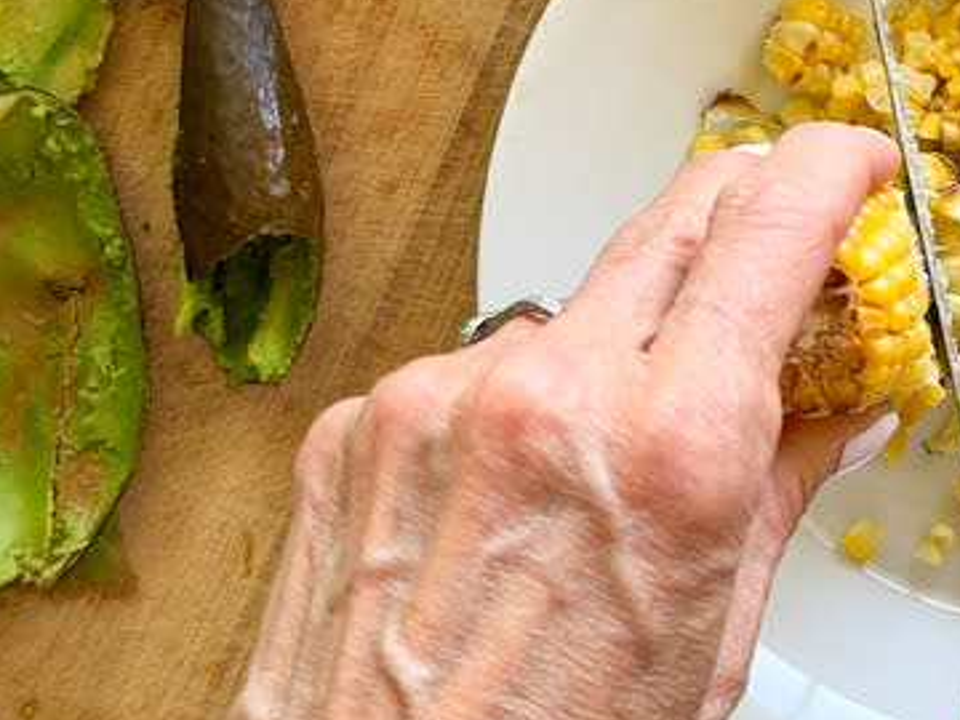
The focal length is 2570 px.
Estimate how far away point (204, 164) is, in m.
0.573
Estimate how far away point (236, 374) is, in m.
0.589
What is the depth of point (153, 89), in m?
0.599
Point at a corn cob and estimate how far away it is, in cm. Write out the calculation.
Position in the image: (873, 289)
Endpoints: (737, 94), (924, 412)
Span in pixels = √((924 - 737)² + (412 - 94)²) = 369 px
Actual span ≈ 6.7 cm
Distance = focal length × actual span / span in pixels = 2570 × 6.7 / 369 = 46.7 cm
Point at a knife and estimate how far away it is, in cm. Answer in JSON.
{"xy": [937, 297], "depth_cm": 51.9}
